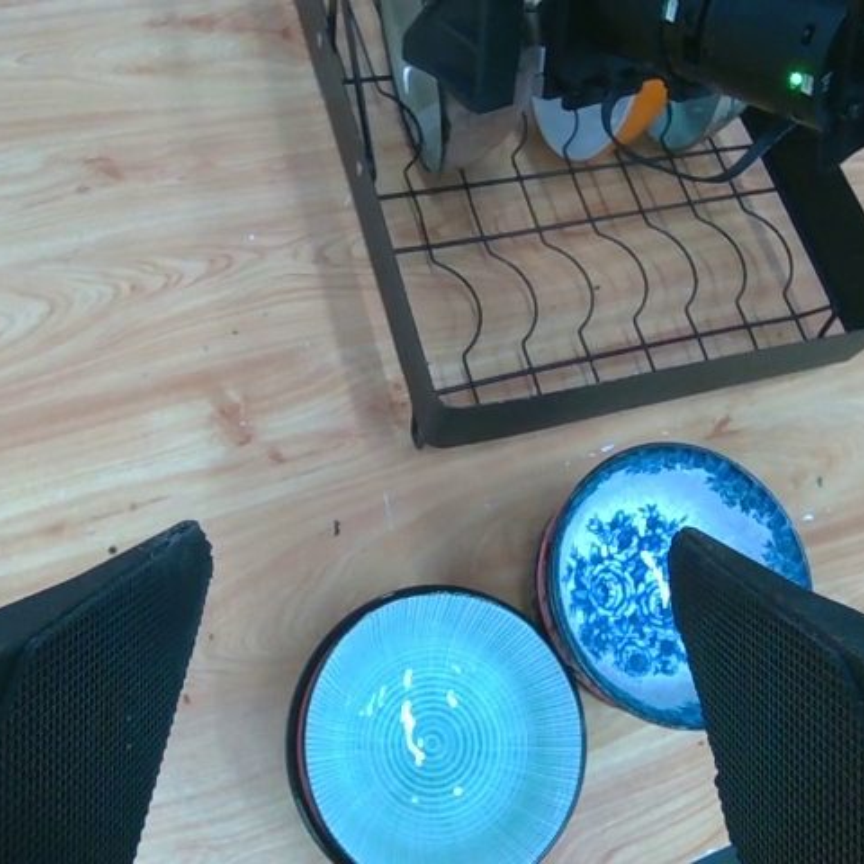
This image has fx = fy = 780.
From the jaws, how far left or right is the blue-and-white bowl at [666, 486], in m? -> 0.103 m right
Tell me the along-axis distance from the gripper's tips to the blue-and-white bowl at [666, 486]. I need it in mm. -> 135 mm
